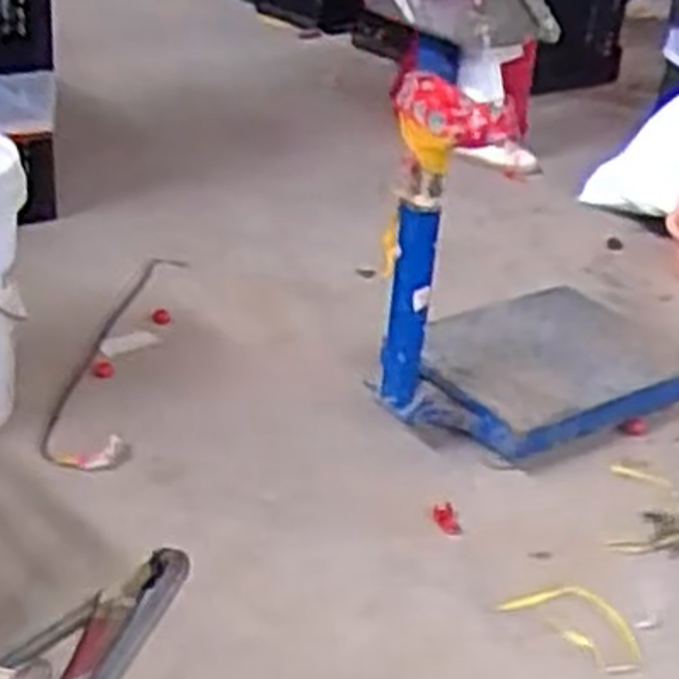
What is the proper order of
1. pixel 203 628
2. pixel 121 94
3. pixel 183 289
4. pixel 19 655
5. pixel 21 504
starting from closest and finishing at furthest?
1. pixel 19 655
2. pixel 203 628
3. pixel 21 504
4. pixel 183 289
5. pixel 121 94

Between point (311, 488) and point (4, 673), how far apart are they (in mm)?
608

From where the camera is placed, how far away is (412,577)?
4.571 feet

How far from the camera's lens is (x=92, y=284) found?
1947 mm

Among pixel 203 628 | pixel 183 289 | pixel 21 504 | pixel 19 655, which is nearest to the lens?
pixel 19 655

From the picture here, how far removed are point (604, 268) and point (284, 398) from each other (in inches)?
31.41

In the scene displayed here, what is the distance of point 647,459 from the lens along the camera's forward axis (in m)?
1.643

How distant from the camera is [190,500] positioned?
1.473 meters

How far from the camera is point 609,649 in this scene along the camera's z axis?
4.316 ft

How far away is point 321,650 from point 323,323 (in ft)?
2.293

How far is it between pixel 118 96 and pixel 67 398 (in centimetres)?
122.1

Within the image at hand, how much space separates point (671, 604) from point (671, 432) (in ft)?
1.299

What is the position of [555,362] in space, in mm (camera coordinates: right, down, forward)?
(318, 34, 1748)

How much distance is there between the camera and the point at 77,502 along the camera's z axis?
1456 mm

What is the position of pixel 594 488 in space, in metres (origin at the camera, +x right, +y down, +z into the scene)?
(0.343, 0.201, 1.588)

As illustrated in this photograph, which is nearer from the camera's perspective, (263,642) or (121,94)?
(263,642)

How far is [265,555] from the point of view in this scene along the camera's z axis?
1367 millimetres

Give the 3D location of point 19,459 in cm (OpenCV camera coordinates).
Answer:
(-41.2, 15.5, 151.1)

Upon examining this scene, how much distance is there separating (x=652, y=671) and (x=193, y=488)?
59.4 centimetres

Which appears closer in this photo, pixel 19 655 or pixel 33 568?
pixel 19 655

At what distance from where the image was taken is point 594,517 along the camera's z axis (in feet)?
5.024

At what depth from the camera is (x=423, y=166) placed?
4.687 feet

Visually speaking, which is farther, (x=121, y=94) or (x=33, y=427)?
(x=121, y=94)
